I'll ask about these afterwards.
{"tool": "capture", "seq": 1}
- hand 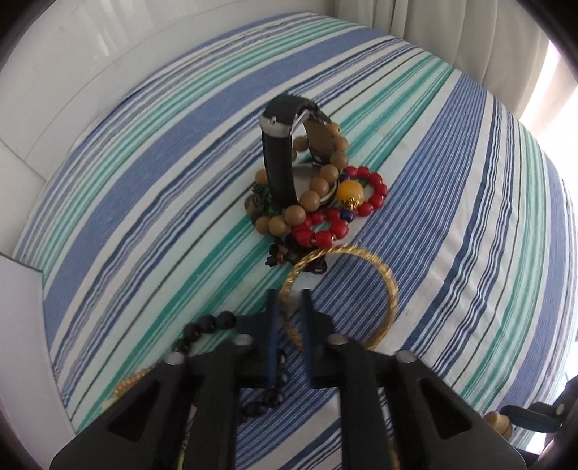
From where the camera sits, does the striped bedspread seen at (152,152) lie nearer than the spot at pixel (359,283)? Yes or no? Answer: No
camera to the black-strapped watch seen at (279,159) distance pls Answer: Approx. 9.4 cm
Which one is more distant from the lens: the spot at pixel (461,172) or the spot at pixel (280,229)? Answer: The spot at pixel (461,172)
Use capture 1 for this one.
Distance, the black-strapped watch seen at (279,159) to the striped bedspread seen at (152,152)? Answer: Approx. 15.6 cm
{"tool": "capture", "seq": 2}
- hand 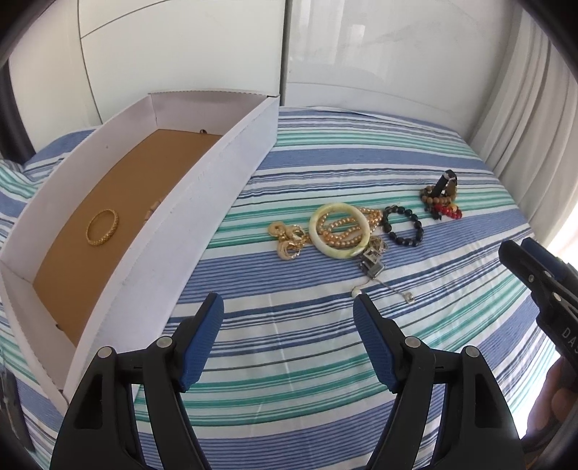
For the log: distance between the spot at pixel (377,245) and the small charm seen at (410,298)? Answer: Approx. 8.0 cm
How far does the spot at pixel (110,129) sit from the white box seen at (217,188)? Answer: Approx. 31.1 cm
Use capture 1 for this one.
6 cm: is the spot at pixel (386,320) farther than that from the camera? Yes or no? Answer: Yes
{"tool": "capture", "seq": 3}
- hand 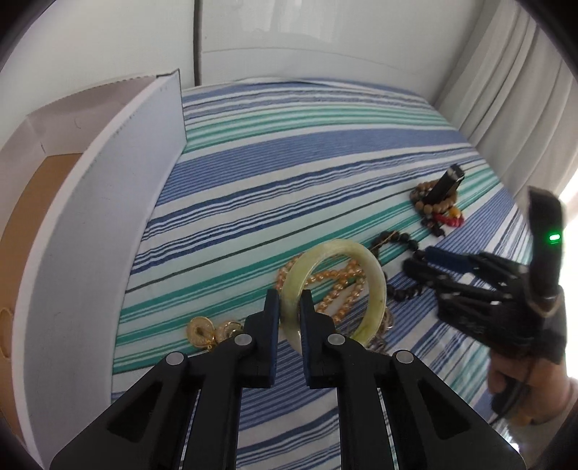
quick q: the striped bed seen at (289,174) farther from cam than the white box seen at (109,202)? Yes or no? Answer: Yes
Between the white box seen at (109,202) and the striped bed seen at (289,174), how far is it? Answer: Approx. 17.6 cm
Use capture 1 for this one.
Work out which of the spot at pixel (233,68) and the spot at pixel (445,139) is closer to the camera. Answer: The spot at pixel (445,139)
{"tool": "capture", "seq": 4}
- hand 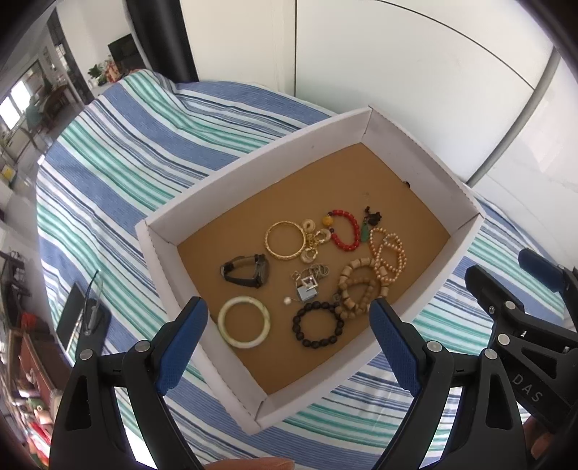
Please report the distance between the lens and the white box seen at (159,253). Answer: Approx. 26.1 cm
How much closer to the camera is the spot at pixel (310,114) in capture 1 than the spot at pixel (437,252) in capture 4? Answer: 26.3 cm
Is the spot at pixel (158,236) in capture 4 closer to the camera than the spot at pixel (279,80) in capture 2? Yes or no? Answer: Yes
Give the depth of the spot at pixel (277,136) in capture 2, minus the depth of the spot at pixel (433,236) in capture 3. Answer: 16.1 cm
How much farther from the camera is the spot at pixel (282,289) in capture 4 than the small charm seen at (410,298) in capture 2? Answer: 9.2 cm
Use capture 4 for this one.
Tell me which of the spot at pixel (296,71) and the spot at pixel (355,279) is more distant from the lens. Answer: The spot at pixel (296,71)
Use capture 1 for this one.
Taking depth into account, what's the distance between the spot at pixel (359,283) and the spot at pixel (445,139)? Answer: Approx. 15.8 cm
